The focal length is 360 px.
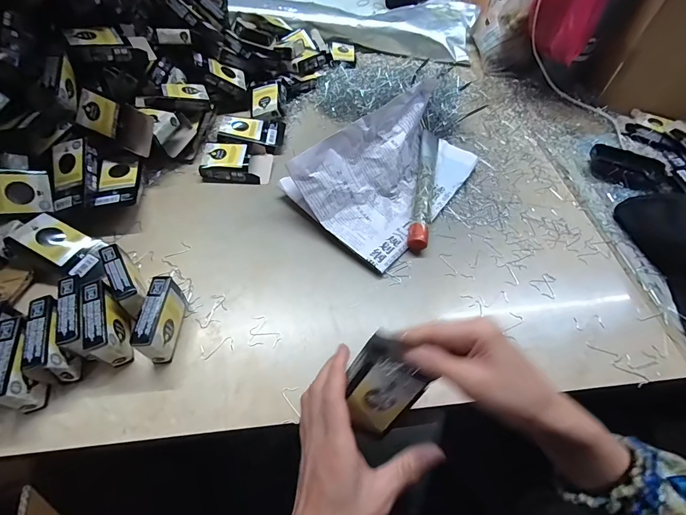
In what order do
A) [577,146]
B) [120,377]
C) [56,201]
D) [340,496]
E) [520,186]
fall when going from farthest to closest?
[577,146]
[520,186]
[56,201]
[120,377]
[340,496]

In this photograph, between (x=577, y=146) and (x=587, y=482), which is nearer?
(x=587, y=482)

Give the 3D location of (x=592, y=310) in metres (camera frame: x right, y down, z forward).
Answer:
(0.308, 0.065, 0.439)

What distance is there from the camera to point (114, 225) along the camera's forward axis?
1.511 ft

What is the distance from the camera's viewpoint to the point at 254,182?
0.524 metres

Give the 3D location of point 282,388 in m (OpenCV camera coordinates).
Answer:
(-0.062, 0.134, 0.363)

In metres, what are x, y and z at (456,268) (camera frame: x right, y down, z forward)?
(0.148, 0.015, 0.463)

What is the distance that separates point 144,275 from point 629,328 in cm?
58.2

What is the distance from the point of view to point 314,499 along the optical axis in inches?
10.00

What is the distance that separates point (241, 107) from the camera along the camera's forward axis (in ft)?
2.020

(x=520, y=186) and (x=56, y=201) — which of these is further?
(x=520, y=186)

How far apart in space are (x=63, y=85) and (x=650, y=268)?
0.794 metres

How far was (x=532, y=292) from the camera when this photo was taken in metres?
0.446

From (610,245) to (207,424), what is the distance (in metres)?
0.554

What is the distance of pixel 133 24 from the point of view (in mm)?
533

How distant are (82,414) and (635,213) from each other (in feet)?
2.325

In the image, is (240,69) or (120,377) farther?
(240,69)

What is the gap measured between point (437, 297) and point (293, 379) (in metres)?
0.195

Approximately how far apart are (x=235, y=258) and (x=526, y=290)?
37.1 centimetres

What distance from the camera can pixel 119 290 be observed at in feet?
1.154

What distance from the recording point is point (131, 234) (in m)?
0.459

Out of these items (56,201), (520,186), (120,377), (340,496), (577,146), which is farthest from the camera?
(577,146)

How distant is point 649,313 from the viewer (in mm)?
438
